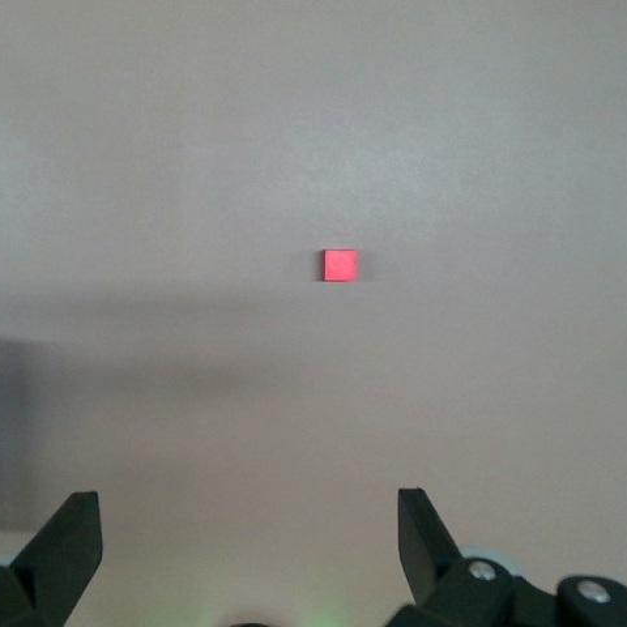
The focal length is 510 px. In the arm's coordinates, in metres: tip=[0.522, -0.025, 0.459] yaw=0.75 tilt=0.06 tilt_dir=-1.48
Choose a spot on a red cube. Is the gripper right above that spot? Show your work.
Red cube: pixel (338, 265)
Spot straight below the gripper: (284, 303)
Offset right in the image ≈ 0.063 m
Offset up in the image ≈ 0.048 m
Image right, in the arm's axes = (cos(yaw), sin(yaw)) = (cos(0.75), sin(0.75)) = (0.732, 0.682)
Image up, in the arm's axes = (-sin(yaw), cos(yaw)) = (-0.682, 0.732)
Move = offset right × image right + offset up × image up = 0.063 × (0.732, 0.682) + 0.048 × (-0.682, 0.732) = (0.013, 0.078) m
New position = tip + move = (0.522, -0.025) + (0.013, 0.078) = (0.535, 0.053) m
Length of the move = √(0.013² + 0.078²) = 0.079 m
Lined up (within 0.02 m)? 0.079 ≥ 0.02, so no
